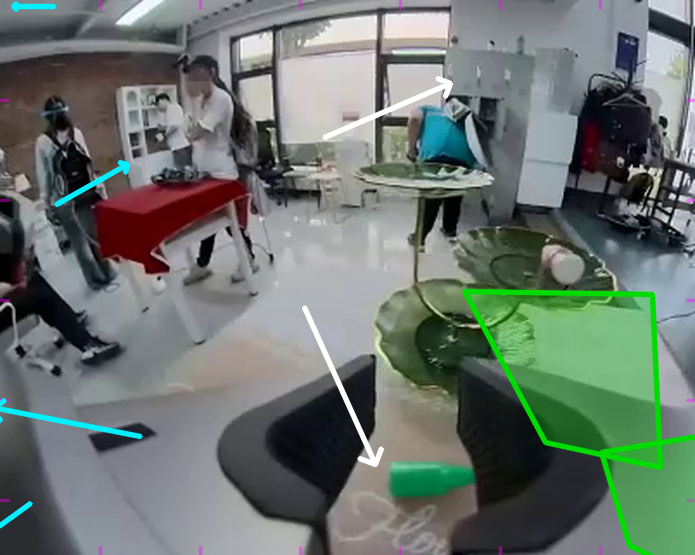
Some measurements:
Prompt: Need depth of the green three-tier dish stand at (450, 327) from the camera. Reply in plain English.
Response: Roughly 0.41 m.

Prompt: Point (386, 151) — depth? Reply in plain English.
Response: Somewhere near 3.40 m.

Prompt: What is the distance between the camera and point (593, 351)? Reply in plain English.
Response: Point (593, 351) sits about 0.32 m away.

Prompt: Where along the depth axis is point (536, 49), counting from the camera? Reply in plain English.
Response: 1.48 m or so.

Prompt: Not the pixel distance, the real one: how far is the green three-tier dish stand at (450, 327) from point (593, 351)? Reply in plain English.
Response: Estimated: 0.26 m.

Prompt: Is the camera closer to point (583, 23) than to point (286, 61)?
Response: yes

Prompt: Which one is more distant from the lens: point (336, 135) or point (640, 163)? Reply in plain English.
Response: Point (336, 135) is further away.

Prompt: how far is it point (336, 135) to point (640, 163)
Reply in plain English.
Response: Straight line: 4.07 m.

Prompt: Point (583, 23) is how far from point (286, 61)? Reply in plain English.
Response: Looks like 4.08 m.

